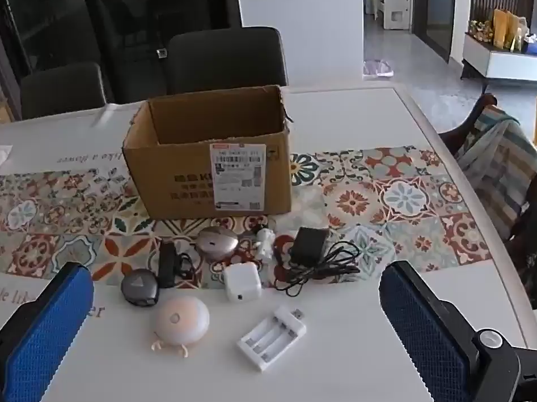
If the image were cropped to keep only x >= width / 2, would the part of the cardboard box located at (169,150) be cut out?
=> yes
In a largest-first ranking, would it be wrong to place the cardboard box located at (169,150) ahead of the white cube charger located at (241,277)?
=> no
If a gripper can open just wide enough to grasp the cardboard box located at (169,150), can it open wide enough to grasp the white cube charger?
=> yes
